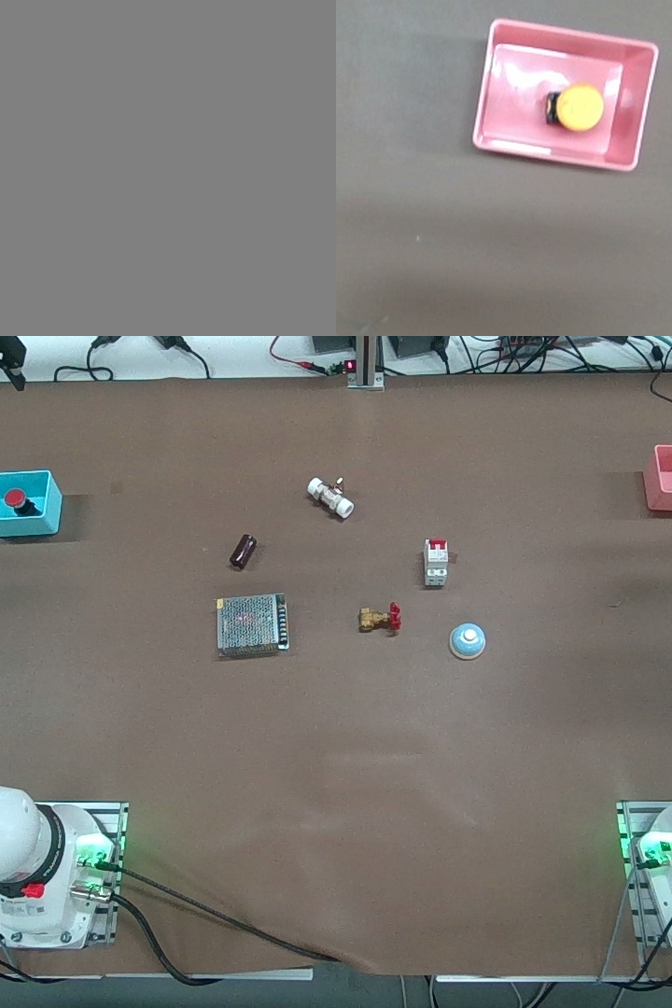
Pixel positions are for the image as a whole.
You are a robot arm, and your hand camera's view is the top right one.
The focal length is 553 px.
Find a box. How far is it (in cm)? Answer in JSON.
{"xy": [504, 99], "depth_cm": 54.0}
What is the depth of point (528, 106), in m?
0.541
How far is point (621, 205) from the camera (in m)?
0.555
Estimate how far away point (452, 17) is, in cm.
53.1
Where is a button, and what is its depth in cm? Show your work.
Pixel: (577, 107)
Opposite edges: (567, 129), (590, 84)
Size in the image = sqrt((590 - 567)^2 + (129 - 84)^2) = 51 px
Physical size: about 4.0 cm
Distance from the camera = focal length * physical size / size in the image = 553 * 4.0 / 51 = 43.4 cm
